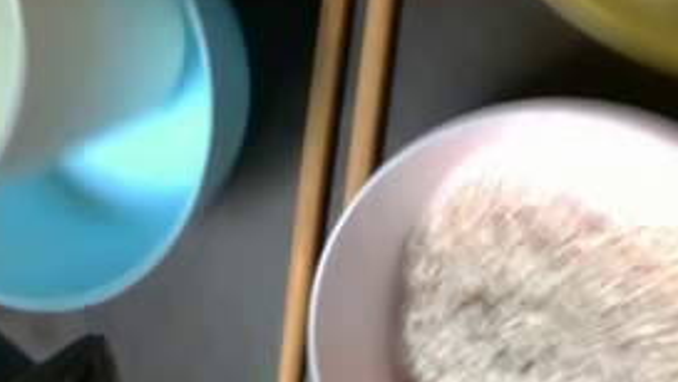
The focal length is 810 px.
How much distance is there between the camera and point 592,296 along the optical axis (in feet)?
0.712

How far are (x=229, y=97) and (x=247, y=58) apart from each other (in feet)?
0.077

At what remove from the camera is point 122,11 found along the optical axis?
0.661ft

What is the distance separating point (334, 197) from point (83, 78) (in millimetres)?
86

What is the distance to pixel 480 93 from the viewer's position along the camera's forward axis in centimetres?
22.4

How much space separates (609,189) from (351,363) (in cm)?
8.4

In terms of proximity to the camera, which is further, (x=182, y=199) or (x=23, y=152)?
(x=182, y=199)

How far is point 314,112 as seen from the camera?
240 mm

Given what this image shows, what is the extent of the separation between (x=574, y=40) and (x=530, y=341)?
0.275 feet

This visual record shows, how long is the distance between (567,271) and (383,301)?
52mm

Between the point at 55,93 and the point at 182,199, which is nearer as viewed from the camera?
the point at 55,93

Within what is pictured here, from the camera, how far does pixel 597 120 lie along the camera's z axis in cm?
19.5

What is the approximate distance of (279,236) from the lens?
25.5 cm

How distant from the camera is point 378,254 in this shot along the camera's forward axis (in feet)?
0.742

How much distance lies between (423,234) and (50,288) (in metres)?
0.105

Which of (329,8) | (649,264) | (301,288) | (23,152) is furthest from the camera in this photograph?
(301,288)

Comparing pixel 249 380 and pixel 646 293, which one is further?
pixel 249 380

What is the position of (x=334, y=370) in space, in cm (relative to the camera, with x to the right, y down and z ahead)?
(-0.1, 4.8, 22.2)

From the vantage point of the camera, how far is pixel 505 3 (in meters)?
0.216

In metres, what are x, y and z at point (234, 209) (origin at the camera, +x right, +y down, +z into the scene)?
(-0.032, 0.005, 0.258)

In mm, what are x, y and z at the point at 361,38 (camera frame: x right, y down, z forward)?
(7, -45, 234)

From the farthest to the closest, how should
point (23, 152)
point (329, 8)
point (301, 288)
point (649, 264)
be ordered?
point (301, 288) > point (329, 8) > point (649, 264) > point (23, 152)

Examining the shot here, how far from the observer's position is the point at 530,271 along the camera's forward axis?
22.1cm
